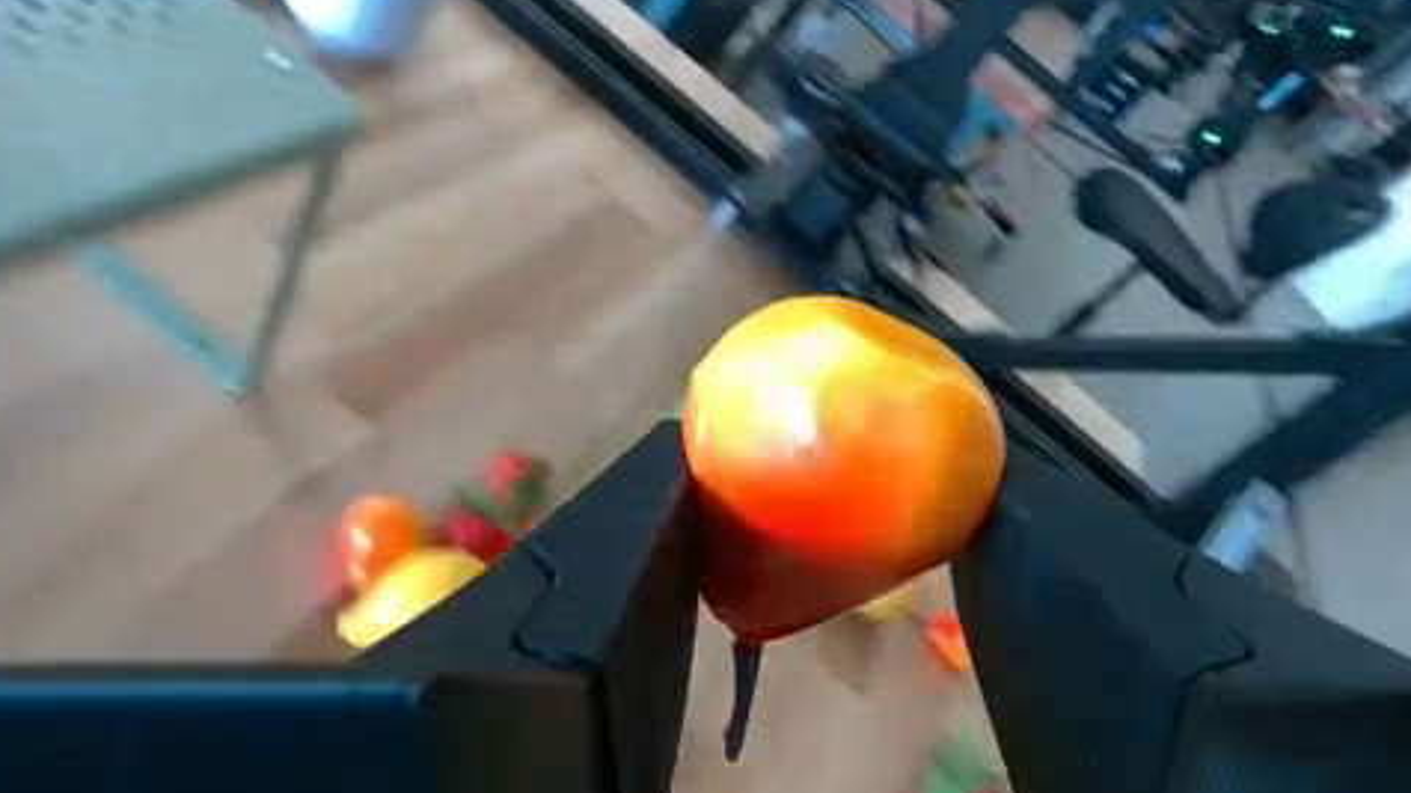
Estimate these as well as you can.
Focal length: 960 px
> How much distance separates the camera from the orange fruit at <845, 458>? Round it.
8 cm
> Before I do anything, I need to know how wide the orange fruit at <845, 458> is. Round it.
3 cm
